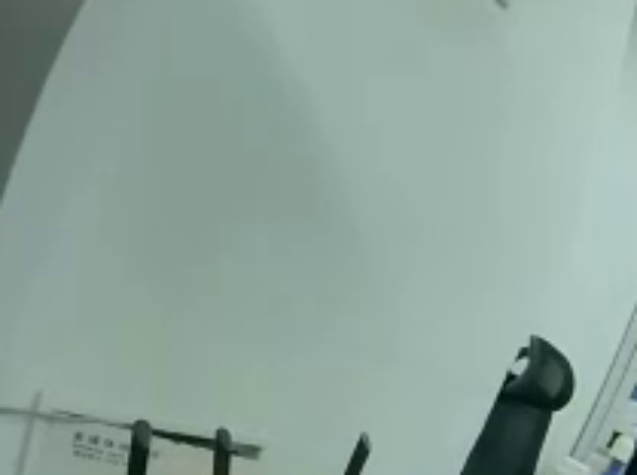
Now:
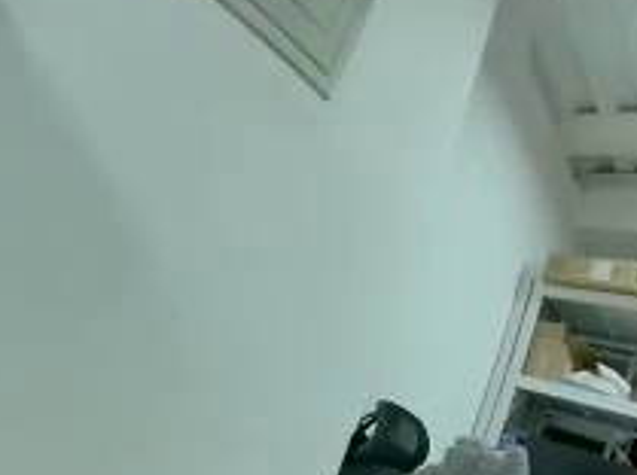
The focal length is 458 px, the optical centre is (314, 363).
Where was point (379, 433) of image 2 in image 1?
[528, 371]
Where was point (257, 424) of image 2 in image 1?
[425, 349]
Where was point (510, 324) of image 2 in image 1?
out of view
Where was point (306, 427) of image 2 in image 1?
[471, 348]
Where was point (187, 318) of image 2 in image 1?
[369, 233]
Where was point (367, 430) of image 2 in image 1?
[517, 367]
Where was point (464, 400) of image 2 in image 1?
[605, 343]
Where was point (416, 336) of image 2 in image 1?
[562, 271]
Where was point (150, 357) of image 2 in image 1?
[332, 273]
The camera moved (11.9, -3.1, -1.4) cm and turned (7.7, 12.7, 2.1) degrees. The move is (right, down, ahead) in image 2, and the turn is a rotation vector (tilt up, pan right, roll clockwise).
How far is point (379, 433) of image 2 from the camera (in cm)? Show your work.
In image 1: (528, 371)
Lens distortion: too large to triangulate
Depth ≈ 117.1 cm
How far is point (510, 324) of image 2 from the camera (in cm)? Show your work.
In image 1: out of view, so can't triangulate
Depth ≈ 201.5 cm
